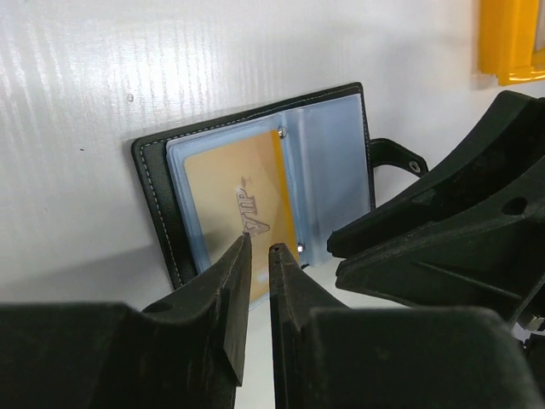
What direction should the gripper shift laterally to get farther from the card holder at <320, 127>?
Left.

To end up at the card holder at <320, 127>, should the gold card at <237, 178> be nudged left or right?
Right.

